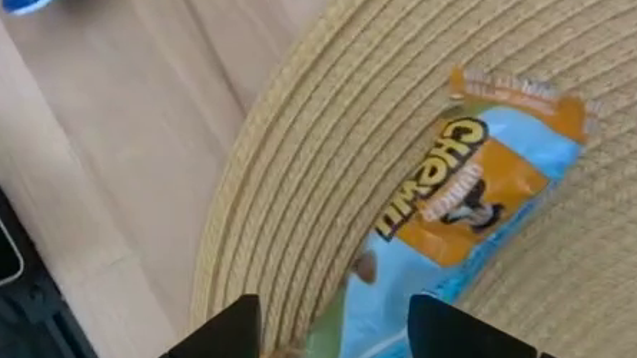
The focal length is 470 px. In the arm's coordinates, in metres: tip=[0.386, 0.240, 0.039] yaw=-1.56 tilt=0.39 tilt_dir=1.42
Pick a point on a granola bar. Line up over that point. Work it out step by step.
Granola bar: at (433, 245)
Where the gripper would land: (354, 284)
Gap right in the picture: about 0.019 m
Gap up in the picture: about 0.013 m
Picture right, in the arm's axes = (cos(yaw), sin(yaw)) = (cos(-1.56), sin(-1.56)) = (0.011, -1.000)
Picture up, in the arm's axes = (-sin(yaw), cos(yaw)) = (1.000, 0.011)
Move = gap right * picture right + gap up * picture up = 0.019 * (0.011, -1.000) + 0.013 * (1.000, 0.011) = (0.013, -0.019) m
New position = tip + move = (0.386, 0.240) + (0.013, -0.019) = (0.399, 0.221) m
Distance to move = sqrt(0.013^2 + (-0.019)^2) = 0.023 m
Lined up before moving (within 0.02 m)? 0.023 >= 0.02, so no
